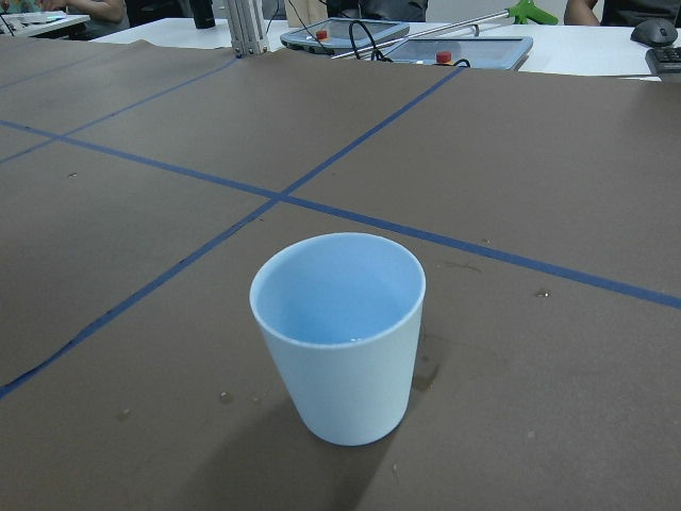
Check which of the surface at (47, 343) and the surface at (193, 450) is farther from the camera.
surface at (47, 343)
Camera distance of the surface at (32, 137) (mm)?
671
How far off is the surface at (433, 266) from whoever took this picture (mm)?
344
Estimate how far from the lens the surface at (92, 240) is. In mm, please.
430
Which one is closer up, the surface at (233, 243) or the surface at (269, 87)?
surface at (233, 243)
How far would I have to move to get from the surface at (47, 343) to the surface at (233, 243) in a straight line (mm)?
147
